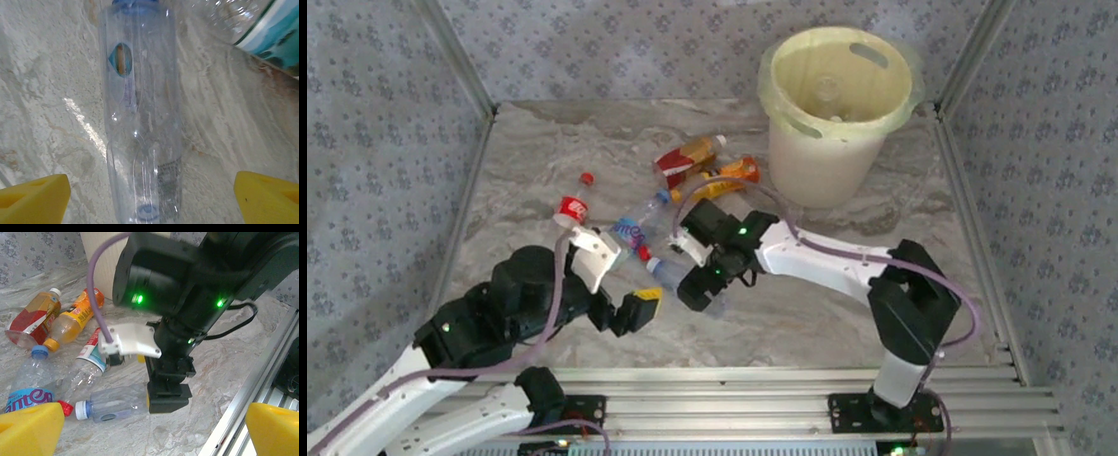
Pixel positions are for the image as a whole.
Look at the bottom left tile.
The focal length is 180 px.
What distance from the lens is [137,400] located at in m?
0.378

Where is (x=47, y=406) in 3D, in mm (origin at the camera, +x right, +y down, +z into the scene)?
(-48, 28, 83)

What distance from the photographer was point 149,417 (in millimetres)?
361

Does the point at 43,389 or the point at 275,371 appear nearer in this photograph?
the point at 43,389

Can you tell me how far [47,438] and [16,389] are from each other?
296mm

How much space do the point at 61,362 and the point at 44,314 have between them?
123 mm

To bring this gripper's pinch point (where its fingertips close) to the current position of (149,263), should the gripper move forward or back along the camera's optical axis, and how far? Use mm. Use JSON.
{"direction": "forward", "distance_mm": 55}

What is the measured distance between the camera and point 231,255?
151mm

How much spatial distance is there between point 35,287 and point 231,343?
2.031 feet

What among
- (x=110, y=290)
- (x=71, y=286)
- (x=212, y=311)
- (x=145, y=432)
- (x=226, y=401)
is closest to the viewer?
(x=212, y=311)

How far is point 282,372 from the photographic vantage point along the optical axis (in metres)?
0.436

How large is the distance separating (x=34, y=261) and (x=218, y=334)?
0.620m

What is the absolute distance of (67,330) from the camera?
424 millimetres

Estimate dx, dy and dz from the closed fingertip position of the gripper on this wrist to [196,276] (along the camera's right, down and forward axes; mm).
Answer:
(37, -93, 64)

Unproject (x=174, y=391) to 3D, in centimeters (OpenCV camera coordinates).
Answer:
(2.9, 6.1, 23.5)

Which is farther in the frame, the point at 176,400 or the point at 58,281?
the point at 58,281

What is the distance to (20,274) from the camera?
57.8 cm

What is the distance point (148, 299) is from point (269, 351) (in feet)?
1.501

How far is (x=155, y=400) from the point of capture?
0.753ft

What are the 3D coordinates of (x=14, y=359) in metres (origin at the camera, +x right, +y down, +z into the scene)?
(-0.314, 0.035, 0.416)

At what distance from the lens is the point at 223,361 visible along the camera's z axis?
456mm

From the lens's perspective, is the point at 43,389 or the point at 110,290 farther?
the point at 110,290

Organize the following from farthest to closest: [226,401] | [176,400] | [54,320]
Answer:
[54,320]
[226,401]
[176,400]

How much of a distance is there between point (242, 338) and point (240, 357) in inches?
2.70

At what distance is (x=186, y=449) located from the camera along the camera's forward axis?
0.331 metres

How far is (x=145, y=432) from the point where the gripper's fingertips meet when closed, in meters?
0.284

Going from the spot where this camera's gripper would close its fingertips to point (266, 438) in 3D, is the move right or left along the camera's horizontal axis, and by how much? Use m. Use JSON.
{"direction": "right", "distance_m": 0.048}
